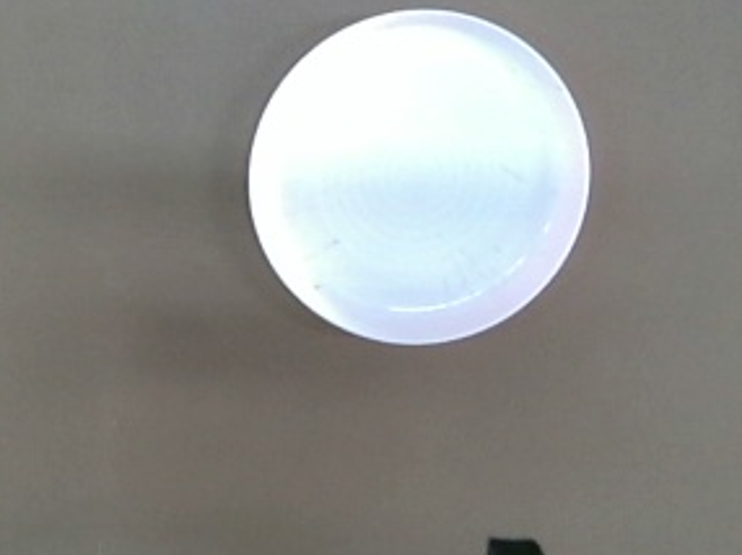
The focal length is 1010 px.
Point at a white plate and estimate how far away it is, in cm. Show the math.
Location: (418, 164)
Edges: (250, 177), (587, 177)
Size in pixels = 587 - 250 = 337 px
Actual size: about 18.4 cm
Distance from the camera = focal length * actual size / size in pixels = 1010 * 18.4 / 337 = 55.1 cm
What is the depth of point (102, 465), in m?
0.597
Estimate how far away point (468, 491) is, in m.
0.601
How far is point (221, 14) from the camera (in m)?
0.546
